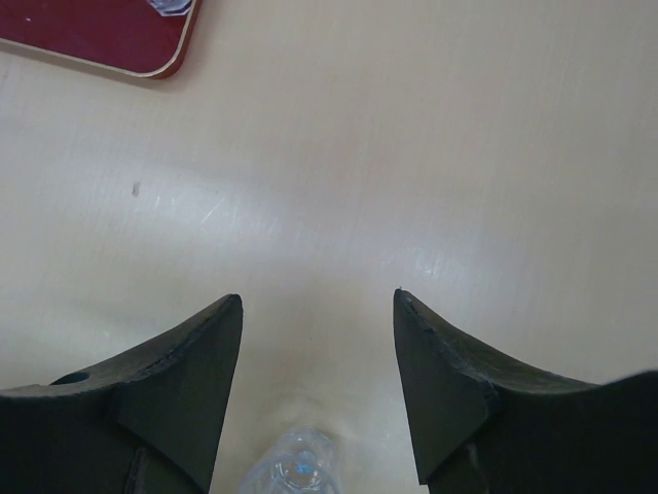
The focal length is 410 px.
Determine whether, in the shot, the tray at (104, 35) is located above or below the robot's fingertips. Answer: Above.
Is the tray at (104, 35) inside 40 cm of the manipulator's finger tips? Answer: Yes.
